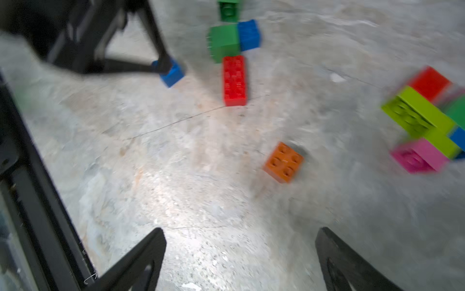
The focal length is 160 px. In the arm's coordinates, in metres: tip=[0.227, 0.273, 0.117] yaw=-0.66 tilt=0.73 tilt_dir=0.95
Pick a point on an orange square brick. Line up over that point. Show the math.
Orange square brick: at (284, 161)
Going straight down, the gripper lands at: (240, 213)
Offset right in the picture ≈ 0.050 m
Offset up in the picture ≈ 0.055 m
Picture right, in the arm's axes = (cos(yaw), sin(yaw)) = (cos(-0.66), sin(-0.66)) = (0.790, -0.613)
Picture up, in the arm's axes = (-sin(yaw), cos(yaw)) = (0.613, 0.790)
Move = offset right · picture right + offset up · picture up = 0.050 · (0.790, -0.613) + 0.055 · (0.613, 0.790) = (0.073, 0.013) m
Target = tip + move = (0.227, 0.273) + (0.073, 0.013) = (0.300, 0.286) m
Distance to move = √(0.073² + 0.013²) = 0.074 m
Lined up to begin with (within 0.02 m)? 0.074 ≥ 0.02, so no
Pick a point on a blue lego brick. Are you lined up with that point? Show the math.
Blue lego brick: at (249, 33)
Going straight down, the gripper lands at: (240, 213)
Offset right in the picture ≈ 0.013 m
Offset up in the picture ≈ 0.237 m
Picture right, in the arm's axes = (cos(yaw), sin(yaw)) = (cos(-0.66), sin(-0.66)) = (0.790, -0.613)
Picture up, in the arm's axes = (-sin(yaw), cos(yaw)) = (0.613, 0.790)
Move = offset right · picture right + offset up · picture up = 0.013 · (0.790, -0.613) + 0.237 · (0.613, 0.790) = (0.156, 0.179) m
Target = tip + move = (0.227, 0.273) + (0.156, 0.179) = (0.383, 0.452) m
Distance to move = √(0.156² + 0.179²) = 0.237 m
Lined up (within 0.02 m)? 0.237 ≥ 0.02, so no
